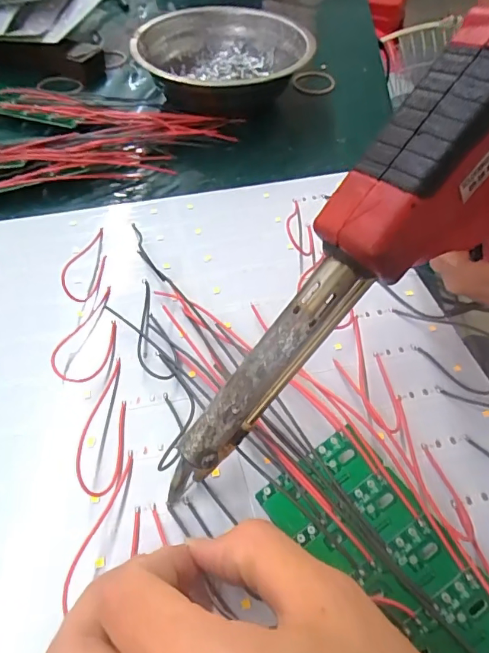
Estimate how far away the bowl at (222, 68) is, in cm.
33.9
